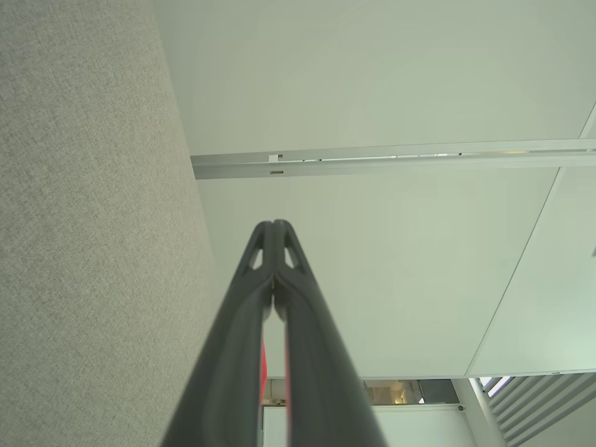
1. Could you estimate how far the point at (510, 88) is from the camera? [meters] Tell me briefly.
0.658 m or so.
2. Could you estimate how far the point at (20, 346) is from the camera? [meters] Tell me briefly.
0.147 m or so.
3. Could you estimate how far the point at (134, 343) is from the camera? [meters] Tell me briefly.
0.257 m or so.
4. Could you estimate how far the point at (419, 271) is from the camera? [meters] Tell me briefly.
0.984 m or so.
